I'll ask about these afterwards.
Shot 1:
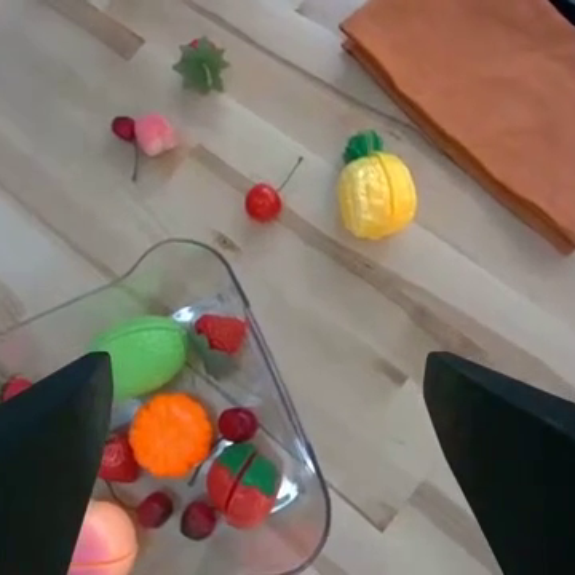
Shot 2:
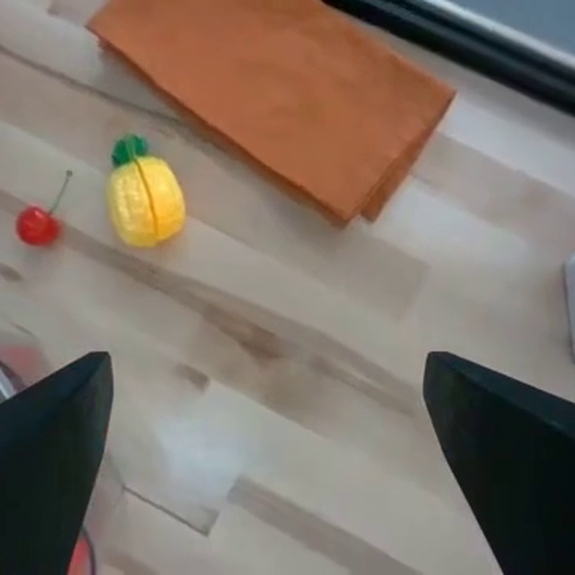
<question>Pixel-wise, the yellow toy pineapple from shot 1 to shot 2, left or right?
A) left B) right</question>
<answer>A) left</answer>
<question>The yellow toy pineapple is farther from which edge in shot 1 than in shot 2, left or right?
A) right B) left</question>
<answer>B) left</answer>
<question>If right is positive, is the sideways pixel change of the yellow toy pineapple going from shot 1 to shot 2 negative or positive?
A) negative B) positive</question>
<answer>A) negative</answer>
